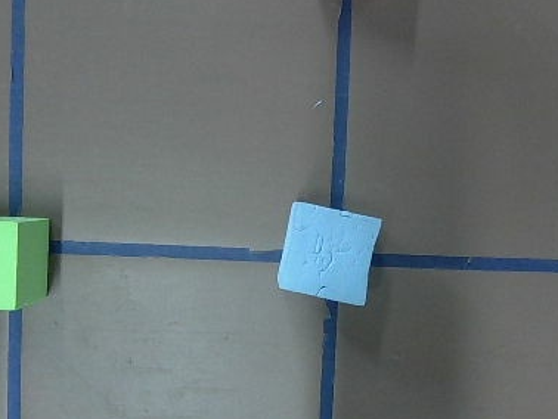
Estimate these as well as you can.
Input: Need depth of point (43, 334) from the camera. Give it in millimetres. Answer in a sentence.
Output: Seen from the camera, point (43, 334) lies at a depth of 519 mm.
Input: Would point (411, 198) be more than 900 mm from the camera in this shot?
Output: Nope.
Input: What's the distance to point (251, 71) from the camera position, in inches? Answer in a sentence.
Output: From where the picture was taken, point (251, 71) is about 20.3 in away.
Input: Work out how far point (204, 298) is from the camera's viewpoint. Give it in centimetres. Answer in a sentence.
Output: Looking through the camera, point (204, 298) is about 51.8 cm away.
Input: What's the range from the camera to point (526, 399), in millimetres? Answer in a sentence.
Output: The estimated depth of point (526, 399) from the camera is 515 mm.
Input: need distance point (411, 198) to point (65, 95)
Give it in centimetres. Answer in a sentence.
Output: The actual distance between point (411, 198) and point (65, 95) is close to 27.0 cm.
